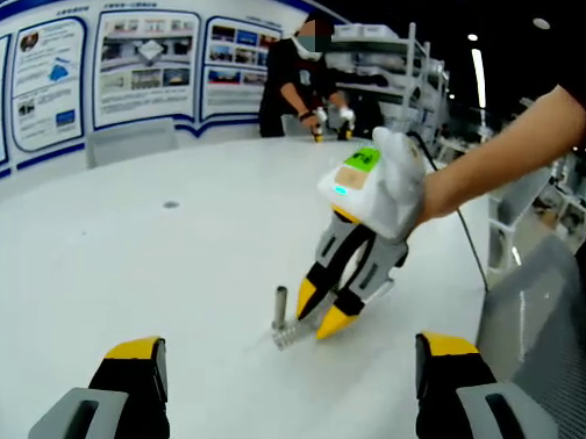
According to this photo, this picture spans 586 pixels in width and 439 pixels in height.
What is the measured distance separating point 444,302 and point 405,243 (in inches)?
7.70

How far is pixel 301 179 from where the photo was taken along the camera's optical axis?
724mm

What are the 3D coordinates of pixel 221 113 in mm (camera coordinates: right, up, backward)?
(-714, 1077, -2248)

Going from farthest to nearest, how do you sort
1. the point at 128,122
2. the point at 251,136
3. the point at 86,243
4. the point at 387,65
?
the point at 387,65
the point at 251,136
the point at 128,122
the point at 86,243

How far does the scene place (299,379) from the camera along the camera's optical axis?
0.660 ft

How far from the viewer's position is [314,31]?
3.956ft

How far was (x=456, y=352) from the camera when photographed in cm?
7.1

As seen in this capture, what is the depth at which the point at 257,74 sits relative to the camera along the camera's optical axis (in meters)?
2.32

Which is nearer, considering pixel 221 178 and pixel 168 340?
pixel 168 340

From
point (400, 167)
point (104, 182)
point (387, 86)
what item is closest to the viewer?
point (400, 167)

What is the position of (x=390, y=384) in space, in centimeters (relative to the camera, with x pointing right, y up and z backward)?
(10.0, -16.7, -19.4)

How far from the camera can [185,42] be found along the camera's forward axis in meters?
1.62

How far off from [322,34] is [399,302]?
1.58 metres

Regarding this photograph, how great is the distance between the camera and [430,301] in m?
0.30

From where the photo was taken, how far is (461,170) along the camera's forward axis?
198 millimetres

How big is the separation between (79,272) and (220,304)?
0.25 metres

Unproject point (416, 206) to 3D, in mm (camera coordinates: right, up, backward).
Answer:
(100, 11, -180)

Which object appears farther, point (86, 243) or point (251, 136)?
point (251, 136)

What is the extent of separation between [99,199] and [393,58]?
3.70m

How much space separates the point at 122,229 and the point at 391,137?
1.535 ft

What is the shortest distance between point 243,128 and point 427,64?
88.86 inches

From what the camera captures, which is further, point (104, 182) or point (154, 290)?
point (104, 182)

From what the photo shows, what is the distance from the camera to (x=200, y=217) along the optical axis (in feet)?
1.51
